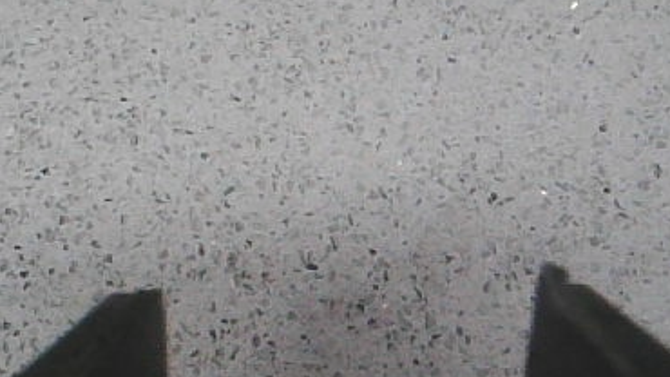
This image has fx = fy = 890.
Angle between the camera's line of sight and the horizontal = 73 deg
